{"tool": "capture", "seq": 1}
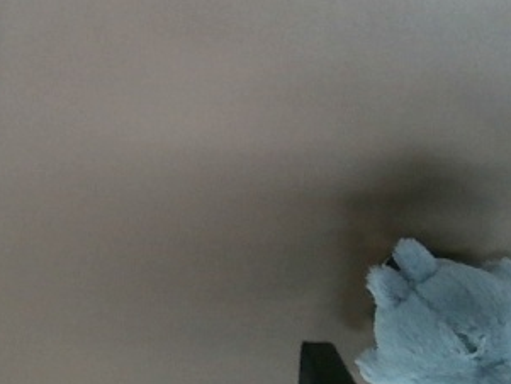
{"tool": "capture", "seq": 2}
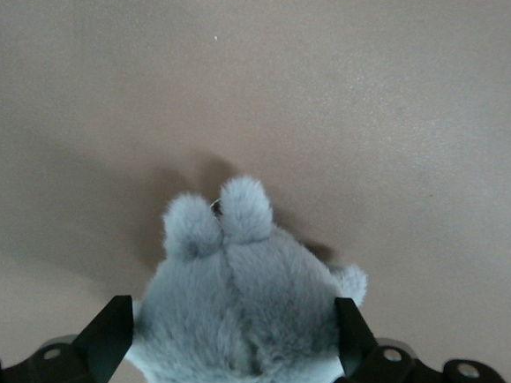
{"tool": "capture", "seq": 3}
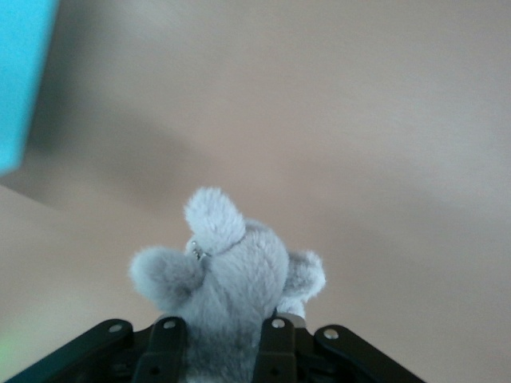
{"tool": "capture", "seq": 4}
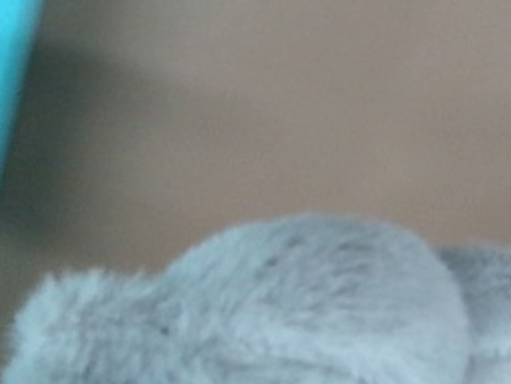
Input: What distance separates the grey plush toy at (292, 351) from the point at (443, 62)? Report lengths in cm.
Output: roughly 26.3 cm
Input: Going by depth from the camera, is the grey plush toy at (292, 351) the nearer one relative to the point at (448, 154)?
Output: yes
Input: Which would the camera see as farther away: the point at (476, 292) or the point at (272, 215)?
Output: the point at (272, 215)
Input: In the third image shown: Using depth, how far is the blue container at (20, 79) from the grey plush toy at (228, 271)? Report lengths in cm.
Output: roughly 32.2 cm
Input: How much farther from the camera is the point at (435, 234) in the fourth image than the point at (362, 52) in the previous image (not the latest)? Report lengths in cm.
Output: 6.2 cm
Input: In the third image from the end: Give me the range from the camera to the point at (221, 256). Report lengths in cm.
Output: roughly 13.6 cm
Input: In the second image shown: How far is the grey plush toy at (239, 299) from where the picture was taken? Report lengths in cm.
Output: roughly 12.8 cm
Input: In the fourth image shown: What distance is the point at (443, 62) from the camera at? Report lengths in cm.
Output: roughly 34.3 cm
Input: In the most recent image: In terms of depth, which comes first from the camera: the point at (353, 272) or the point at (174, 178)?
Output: the point at (353, 272)
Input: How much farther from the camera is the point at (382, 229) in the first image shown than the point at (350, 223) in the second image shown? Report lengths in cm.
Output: 27.9 cm
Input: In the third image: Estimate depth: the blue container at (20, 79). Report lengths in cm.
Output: roughly 30.5 cm
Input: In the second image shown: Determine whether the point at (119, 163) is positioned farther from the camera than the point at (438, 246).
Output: no
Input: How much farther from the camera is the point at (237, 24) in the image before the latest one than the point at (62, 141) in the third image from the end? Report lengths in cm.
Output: 15.0 cm
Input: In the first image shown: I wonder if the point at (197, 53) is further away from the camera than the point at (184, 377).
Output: no
